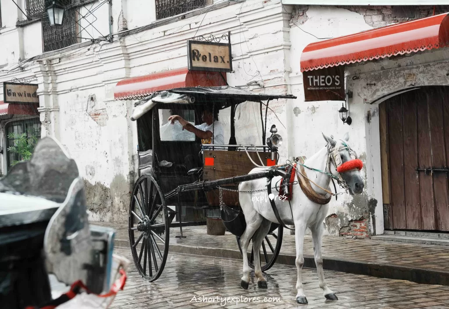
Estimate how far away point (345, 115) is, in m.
9.70
